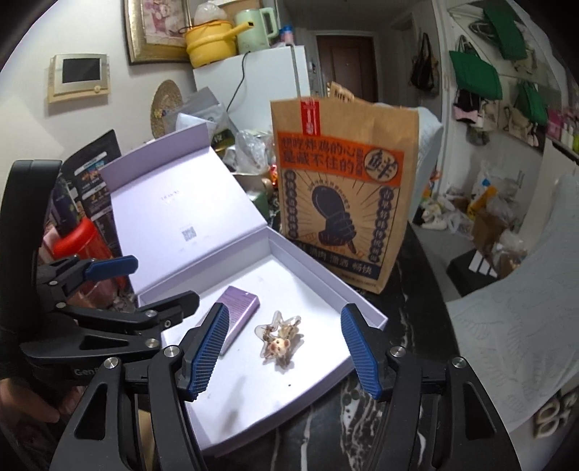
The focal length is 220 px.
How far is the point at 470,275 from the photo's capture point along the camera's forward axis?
36.50 inches

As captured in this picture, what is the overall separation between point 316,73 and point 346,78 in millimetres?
478

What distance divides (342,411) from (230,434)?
0.384 feet

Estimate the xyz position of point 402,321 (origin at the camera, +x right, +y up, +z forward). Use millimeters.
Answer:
(148, -93, 243)

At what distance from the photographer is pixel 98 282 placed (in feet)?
0.685

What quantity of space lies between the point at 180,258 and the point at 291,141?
211 mm

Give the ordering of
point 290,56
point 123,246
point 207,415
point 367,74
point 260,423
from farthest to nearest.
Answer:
1. point 367,74
2. point 290,56
3. point 123,246
4. point 207,415
5. point 260,423

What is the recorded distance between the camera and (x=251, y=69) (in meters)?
0.707

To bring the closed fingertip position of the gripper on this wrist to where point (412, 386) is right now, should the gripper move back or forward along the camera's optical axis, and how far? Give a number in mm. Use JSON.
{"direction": "back", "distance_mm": 75}

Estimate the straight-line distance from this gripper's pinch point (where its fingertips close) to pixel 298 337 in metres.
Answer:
0.137

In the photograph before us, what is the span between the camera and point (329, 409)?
179 millimetres

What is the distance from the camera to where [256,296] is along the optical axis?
283mm

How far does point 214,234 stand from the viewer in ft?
1.023

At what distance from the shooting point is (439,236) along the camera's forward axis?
1.387m

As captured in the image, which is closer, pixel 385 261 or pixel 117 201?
pixel 385 261

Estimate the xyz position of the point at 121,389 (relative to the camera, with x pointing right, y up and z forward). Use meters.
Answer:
(-0.057, -0.050, 0.050)

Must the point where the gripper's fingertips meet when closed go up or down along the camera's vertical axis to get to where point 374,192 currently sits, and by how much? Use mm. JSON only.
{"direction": "up", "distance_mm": 92}

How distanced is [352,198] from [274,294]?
0.164 metres

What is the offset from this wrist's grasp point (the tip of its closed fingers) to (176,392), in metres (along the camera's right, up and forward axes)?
(-0.036, -0.010, -0.075)

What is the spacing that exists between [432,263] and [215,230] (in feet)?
4.575

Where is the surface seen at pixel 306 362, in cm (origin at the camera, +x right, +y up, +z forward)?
(2.4, -12.6, 22.1)

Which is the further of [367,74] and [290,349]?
[367,74]

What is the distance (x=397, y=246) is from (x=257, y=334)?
19.6 centimetres

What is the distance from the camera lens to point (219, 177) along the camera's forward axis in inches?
14.18

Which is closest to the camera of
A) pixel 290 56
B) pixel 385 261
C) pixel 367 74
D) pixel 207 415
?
pixel 207 415

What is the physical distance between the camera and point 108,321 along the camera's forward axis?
8.4 cm

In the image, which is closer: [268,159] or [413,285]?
[413,285]
